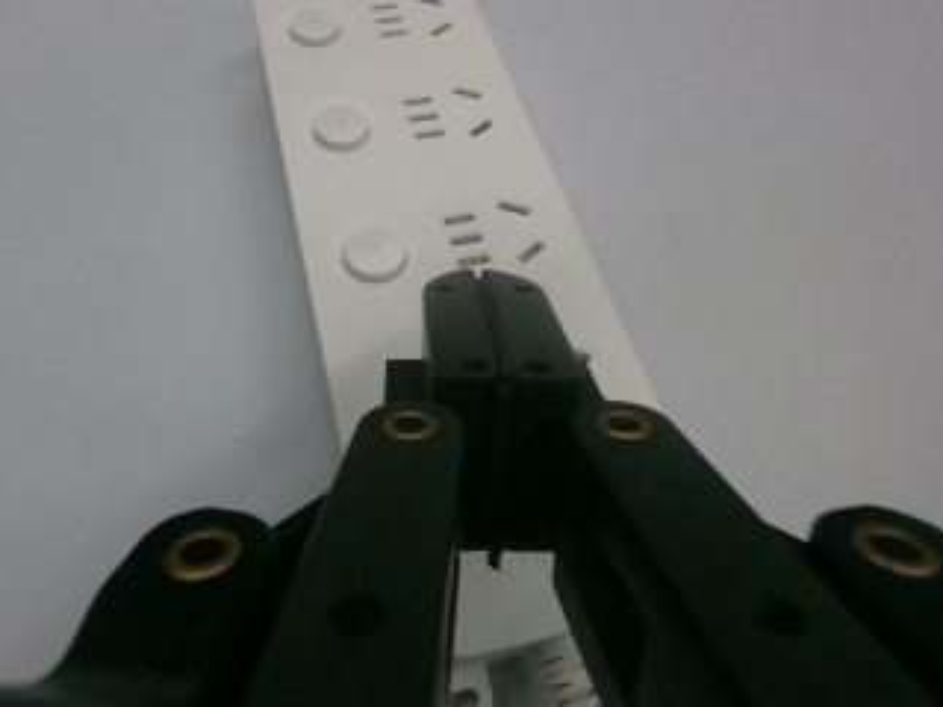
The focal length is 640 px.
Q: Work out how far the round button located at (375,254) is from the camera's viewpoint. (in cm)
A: 15.3
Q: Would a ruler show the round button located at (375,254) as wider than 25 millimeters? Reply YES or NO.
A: NO
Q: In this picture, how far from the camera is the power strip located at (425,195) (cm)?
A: 16.4
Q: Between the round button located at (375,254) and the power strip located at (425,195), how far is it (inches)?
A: 0.9
